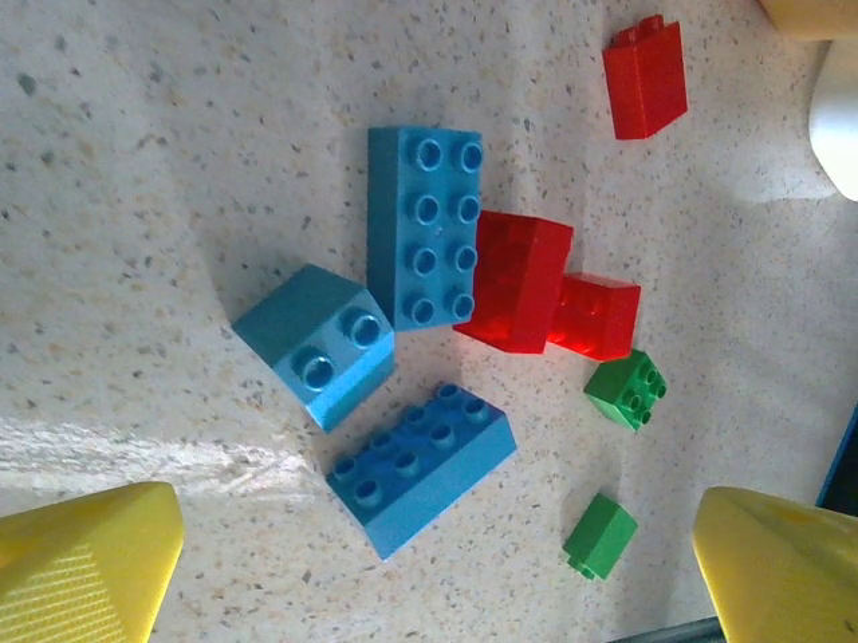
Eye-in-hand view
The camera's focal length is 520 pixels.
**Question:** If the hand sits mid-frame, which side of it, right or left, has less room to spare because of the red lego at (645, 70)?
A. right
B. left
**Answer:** A.

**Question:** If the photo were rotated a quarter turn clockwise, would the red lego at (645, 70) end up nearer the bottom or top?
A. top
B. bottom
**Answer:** B.

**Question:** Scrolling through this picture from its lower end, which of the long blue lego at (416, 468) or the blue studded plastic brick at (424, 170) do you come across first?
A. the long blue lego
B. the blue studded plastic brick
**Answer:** A.

